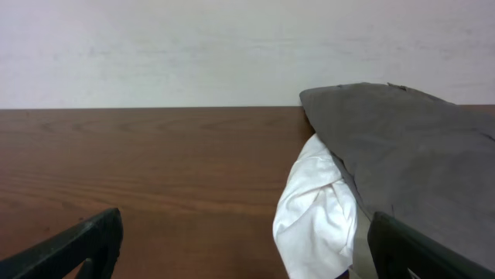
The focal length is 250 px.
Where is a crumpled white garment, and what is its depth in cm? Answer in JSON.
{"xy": [317, 209], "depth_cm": 29.7}
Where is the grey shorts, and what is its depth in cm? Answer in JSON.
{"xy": [402, 147], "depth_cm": 32.2}
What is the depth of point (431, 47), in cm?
52.0
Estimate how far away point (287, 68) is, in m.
0.57
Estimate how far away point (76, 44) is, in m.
0.59
